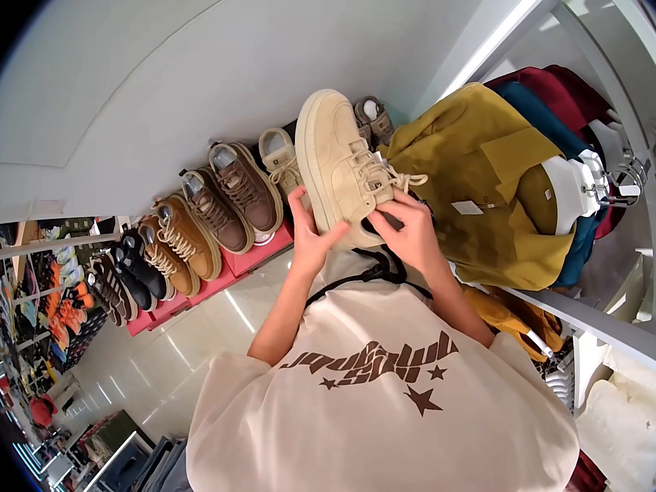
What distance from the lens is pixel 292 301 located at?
17.18 inches

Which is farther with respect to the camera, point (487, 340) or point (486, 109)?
point (487, 340)

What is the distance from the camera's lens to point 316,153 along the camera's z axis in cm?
34.7

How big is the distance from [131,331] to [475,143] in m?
1.246

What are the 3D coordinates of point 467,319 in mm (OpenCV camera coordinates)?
(248, 132, 391)

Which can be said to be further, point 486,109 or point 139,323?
point 139,323

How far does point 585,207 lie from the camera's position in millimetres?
206

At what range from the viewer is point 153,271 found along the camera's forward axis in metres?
0.654

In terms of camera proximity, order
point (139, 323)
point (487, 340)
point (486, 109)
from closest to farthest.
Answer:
point (486, 109) < point (487, 340) < point (139, 323)

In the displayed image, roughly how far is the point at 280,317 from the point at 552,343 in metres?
0.999

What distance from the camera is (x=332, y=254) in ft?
1.958

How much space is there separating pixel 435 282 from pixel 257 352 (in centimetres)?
34.1

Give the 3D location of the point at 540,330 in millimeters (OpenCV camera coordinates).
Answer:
(836, 337, 699)

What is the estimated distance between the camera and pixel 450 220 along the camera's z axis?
0.759m

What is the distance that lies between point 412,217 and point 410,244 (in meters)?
0.039

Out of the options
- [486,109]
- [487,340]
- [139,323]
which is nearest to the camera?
[486,109]

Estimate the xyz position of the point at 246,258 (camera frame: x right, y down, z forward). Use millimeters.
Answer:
(-229, 35, 682)

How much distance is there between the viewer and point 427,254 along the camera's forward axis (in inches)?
14.14

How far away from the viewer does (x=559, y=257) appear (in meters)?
0.299

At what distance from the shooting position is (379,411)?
0.198 meters

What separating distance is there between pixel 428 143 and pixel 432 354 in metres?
0.424

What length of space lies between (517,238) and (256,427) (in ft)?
1.572
